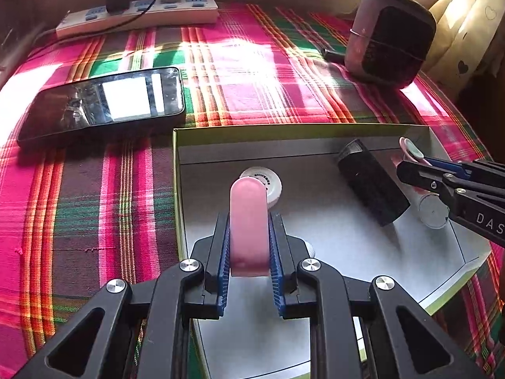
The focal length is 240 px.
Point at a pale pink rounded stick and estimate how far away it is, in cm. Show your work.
Position in the image: (248, 194)
Edges: (230, 226), (268, 226)
Span in the image = 268 - 230 = 38 px
Physical span ≈ 1.7 cm
Depth = focal length × physical span / span in the image = 240 × 1.7 / 38 = 10.7 cm
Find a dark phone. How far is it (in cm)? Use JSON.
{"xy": [120, 105], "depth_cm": 17.7}
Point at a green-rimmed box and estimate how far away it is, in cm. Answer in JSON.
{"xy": [253, 354], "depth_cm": 9.8}
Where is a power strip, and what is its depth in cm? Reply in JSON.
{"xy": [192, 10], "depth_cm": 29.8}
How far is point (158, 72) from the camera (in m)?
0.21
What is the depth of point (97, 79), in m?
0.19
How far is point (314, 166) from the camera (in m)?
0.18
